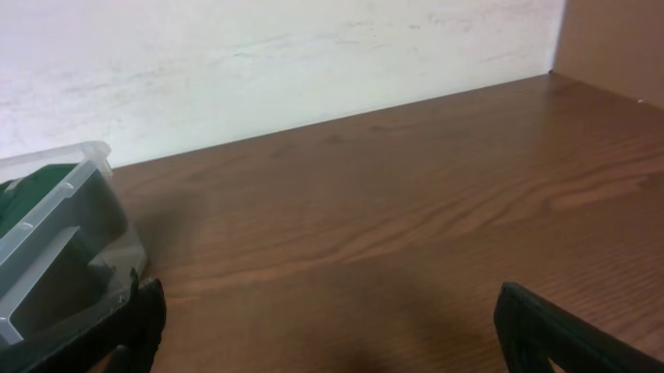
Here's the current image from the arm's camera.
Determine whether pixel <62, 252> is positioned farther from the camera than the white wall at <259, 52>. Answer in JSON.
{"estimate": false}
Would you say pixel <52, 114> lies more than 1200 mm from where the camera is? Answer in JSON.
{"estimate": false}
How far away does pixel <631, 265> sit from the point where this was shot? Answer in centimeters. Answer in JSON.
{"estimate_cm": 27.3}
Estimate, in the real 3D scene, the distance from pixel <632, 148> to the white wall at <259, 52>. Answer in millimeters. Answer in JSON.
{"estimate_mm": 526}
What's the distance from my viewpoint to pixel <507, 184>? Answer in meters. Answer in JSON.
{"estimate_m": 0.385}
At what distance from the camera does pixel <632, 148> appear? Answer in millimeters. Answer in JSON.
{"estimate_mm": 402}
